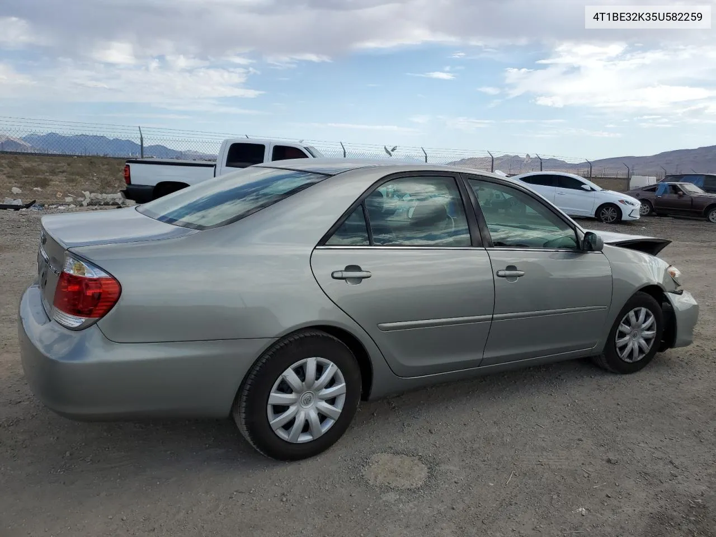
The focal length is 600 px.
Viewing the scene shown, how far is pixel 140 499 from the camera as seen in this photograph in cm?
275

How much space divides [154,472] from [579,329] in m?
2.84

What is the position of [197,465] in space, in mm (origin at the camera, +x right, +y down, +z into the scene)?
(-830, 1014, 3070)

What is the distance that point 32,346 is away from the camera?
8.83 feet

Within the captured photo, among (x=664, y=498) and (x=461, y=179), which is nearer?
(x=664, y=498)

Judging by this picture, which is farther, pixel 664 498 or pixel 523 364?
pixel 523 364

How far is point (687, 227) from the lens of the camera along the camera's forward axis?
18.0m

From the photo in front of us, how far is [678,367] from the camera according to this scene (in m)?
4.82

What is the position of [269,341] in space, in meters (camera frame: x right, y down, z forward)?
(-0.42, 0.35, 2.85)

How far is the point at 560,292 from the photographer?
12.8 feet

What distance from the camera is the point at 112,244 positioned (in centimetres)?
272

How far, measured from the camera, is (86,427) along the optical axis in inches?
134

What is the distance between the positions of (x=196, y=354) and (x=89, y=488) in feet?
2.78

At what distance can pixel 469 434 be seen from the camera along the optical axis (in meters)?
3.51

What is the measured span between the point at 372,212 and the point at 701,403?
273 cm

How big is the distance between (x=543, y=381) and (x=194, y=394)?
2707mm

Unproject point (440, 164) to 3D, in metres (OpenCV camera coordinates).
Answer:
(0.53, -0.67, 3.85)

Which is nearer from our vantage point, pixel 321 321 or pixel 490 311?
pixel 321 321

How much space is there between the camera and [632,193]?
2164 centimetres

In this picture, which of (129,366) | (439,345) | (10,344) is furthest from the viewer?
(10,344)

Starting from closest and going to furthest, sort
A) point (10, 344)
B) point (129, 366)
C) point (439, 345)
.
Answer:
point (129, 366), point (439, 345), point (10, 344)

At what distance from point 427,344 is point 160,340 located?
1.49m

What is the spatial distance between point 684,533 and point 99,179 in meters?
31.8
